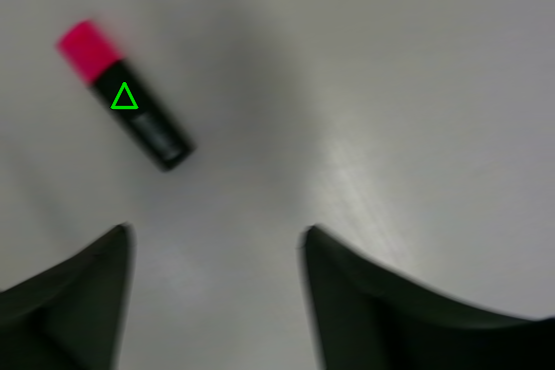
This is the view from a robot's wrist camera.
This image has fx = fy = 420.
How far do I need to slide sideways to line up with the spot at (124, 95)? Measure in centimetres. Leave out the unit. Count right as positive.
-5.7
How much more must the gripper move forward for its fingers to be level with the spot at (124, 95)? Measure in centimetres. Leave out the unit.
12.2
